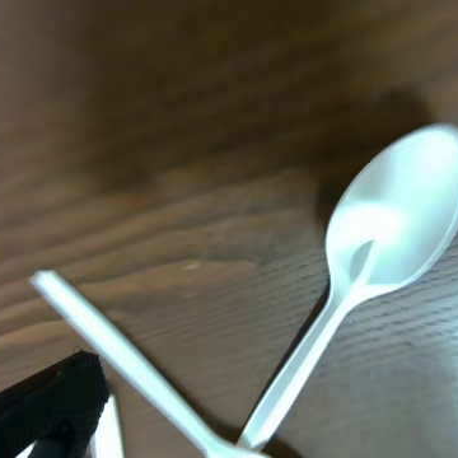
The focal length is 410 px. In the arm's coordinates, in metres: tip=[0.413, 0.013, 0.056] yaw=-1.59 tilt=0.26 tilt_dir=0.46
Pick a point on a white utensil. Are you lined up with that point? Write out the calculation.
White utensil: pixel (400, 210)
Spot straight below the gripper: (310, 283)
Gap right in the image ~ 0.029 m
Gap up in the image ~ 0.031 m
Image right, in the arm's axes = (cos(yaw), sin(yaw)) = (cos(-1.59), sin(-1.59)) = (-0.019, -1.000)
Image up, in the arm's axes = (-sin(yaw), cos(yaw)) = (1.000, -0.019)
Move = gap right * image right + gap up * image up = 0.029 * (-0.019, -1.000) + 0.031 * (1.000, -0.019) = (0.030, -0.030) m
Target = tip + move = (0.413, 0.013) + (0.030, -0.030) = (0.443, -0.017) m
Distance to move = sqrt(0.030**2 + (-0.030)**2) = 0.042 m
Lined up (within 0.02 m)? 0.042 >= 0.02, so no
